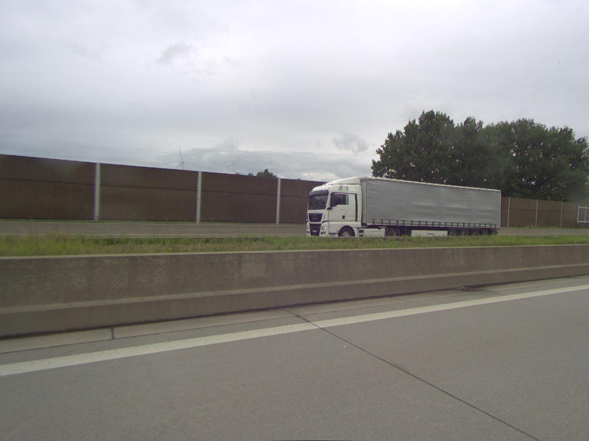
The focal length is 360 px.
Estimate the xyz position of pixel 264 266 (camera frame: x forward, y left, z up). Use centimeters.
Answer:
(640, 52, -78)

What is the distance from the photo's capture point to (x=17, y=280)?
16.1ft

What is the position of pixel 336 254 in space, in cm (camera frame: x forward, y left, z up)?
(717, -84, -65)

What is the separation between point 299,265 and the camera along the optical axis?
6.73m

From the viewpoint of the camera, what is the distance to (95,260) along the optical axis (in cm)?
530

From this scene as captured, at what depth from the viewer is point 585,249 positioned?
38.9ft

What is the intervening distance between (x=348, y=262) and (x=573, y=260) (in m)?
9.18

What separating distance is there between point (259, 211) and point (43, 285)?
22.6 m

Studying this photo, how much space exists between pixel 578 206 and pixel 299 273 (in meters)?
59.3

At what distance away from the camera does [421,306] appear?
20.4 feet

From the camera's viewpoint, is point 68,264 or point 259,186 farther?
point 259,186

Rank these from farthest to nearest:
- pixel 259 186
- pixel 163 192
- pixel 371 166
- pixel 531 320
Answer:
1. pixel 371 166
2. pixel 259 186
3. pixel 163 192
4. pixel 531 320

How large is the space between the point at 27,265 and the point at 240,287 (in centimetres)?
288

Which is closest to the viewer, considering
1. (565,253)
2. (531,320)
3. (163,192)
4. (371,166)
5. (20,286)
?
(20,286)

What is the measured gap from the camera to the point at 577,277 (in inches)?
387

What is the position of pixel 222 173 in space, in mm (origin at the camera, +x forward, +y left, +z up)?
(26146, 5088, 3193)

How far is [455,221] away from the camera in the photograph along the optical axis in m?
25.7

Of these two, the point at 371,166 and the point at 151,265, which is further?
the point at 371,166

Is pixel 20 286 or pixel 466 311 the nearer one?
pixel 20 286

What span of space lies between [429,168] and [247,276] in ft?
148

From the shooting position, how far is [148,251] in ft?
18.5

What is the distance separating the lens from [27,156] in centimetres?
2117

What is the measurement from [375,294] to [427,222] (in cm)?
1861
